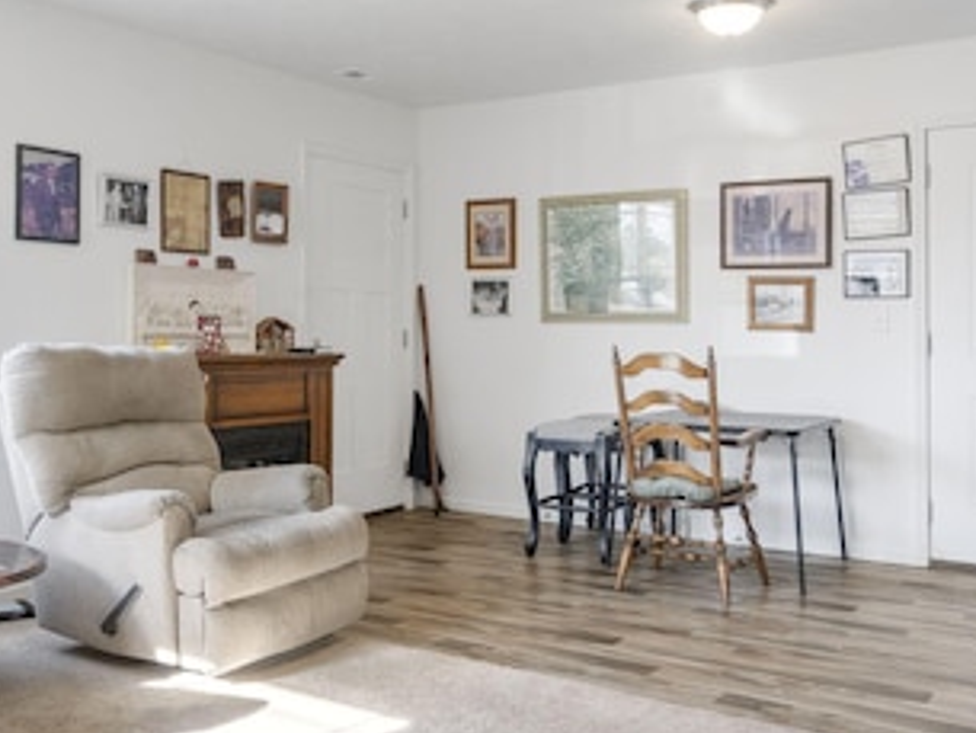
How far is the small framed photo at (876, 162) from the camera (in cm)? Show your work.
Endpoints: (840, 161), (911, 161)
Real size ~ 33.7 cm
Size in pixels = 911 - 840 = 71 px
Focal length ~ 1100 px
Depth = focal length * real size / size in pixels = 1100 * 33.7 / 71 = 522.1 cm
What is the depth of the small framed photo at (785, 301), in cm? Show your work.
Endpoints: (746, 304), (815, 304)
Real size ~ 34.4 cm
Size in pixels = 815 - 746 = 69 px
Depth = focal length * real size / size in pixels = 1100 * 34.4 / 69 = 548.4 cm
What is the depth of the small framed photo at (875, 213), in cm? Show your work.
Endpoints: (840, 213), (911, 213)
Real size ~ 33.5 cm
Size in pixels = 911 - 840 = 71 px
Depth = focal length * real size / size in pixels = 1100 * 33.5 / 71 = 519.0 cm
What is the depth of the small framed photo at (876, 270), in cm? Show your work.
Endpoints: (841, 273), (910, 273)
Real size ~ 32.9 cm
Size in pixels = 910 - 841 = 69 px
Depth = focal length * real size / size in pixels = 1100 * 32.9 / 69 = 524.5 cm
